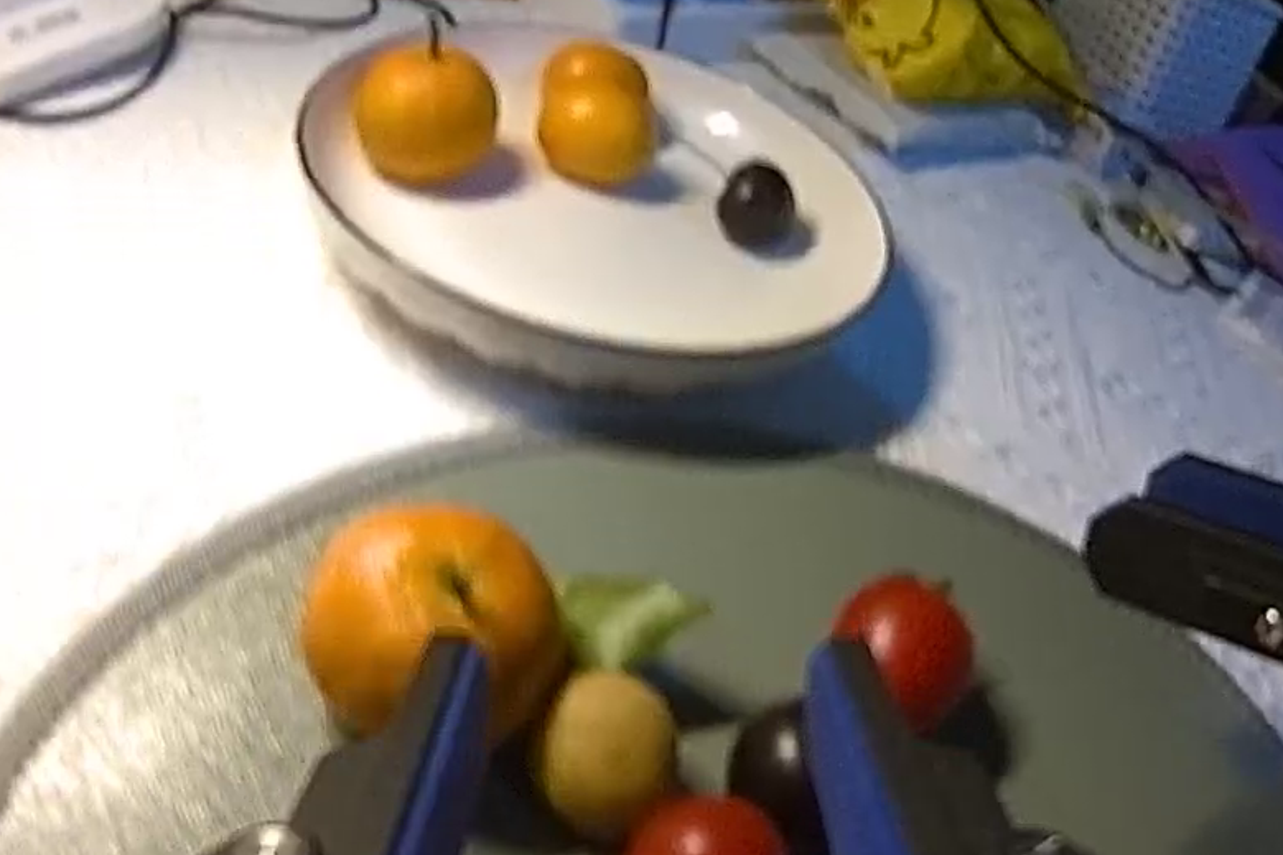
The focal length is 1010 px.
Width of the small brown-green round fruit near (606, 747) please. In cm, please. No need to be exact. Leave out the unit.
3
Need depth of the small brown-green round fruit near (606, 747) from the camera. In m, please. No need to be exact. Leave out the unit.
0.16
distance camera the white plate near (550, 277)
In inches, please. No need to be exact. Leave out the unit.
11
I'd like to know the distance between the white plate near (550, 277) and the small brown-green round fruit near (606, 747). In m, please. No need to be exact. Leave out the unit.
0.15
